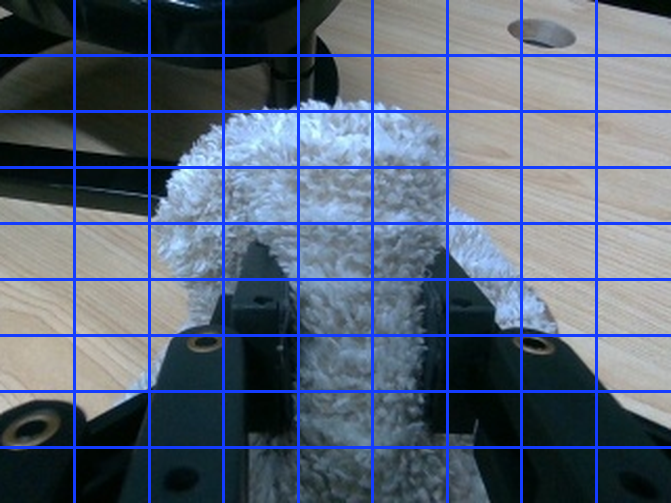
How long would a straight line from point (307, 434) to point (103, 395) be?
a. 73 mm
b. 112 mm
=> b
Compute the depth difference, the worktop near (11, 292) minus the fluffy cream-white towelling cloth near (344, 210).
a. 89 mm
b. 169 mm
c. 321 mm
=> a
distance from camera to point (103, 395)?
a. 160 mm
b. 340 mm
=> a
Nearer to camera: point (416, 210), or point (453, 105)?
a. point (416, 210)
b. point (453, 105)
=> a
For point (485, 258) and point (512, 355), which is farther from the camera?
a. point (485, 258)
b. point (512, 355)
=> a
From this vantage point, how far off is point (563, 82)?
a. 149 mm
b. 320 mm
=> b
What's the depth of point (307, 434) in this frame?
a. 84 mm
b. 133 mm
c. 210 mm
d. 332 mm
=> a
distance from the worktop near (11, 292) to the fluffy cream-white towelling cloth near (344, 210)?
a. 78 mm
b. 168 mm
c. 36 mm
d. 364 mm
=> b
